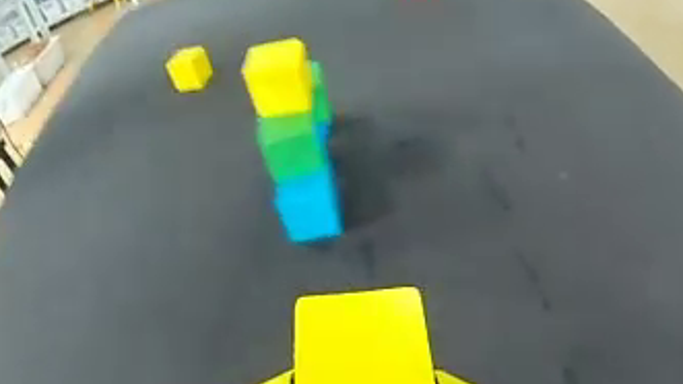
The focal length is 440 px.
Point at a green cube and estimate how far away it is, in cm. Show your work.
Position in the image: (294, 151)
Edges: (283, 118), (301, 177)
Apparent span = √((301 − 283)² + (177 − 118)²) = 62 px
Real span ≈ 3.5 cm
Distance = focal length × real span ÷ apparent span = 440 × 3.5 ÷ 62 = 24.8 cm
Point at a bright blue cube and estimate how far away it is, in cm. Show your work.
Position in the image: (308, 203)
Edges: (279, 212), (337, 201)
Apparent span = √((337 − 279)² + (212 − 201)²) = 59 px
Real span ≈ 3.4 cm
Distance = focal length × real span ÷ apparent span = 440 × 3.4 ÷ 59 = 25.4 cm
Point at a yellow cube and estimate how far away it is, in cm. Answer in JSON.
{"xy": [362, 382], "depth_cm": 9.2}
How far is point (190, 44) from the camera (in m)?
0.466
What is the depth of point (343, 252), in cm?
24.5
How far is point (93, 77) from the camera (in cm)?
46.7
